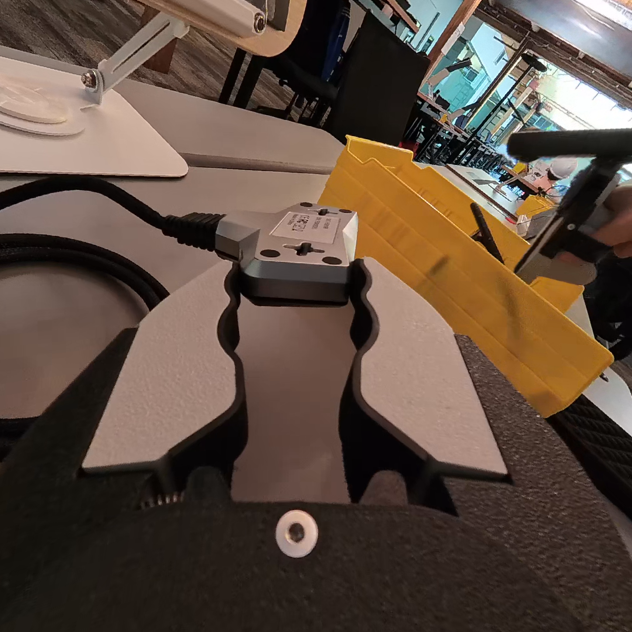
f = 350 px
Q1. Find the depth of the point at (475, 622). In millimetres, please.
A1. About 46 millimetres.

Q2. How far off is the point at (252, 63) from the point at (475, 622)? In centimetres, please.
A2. About 278.9 centimetres.

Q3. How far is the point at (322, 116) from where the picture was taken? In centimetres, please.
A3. Looks like 306.9 centimetres.

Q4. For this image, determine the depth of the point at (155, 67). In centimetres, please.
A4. Roughly 242.6 centimetres from the viewpoint.

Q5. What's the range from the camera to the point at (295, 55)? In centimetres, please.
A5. I'd say 257.9 centimetres.

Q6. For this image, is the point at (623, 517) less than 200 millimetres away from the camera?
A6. nope

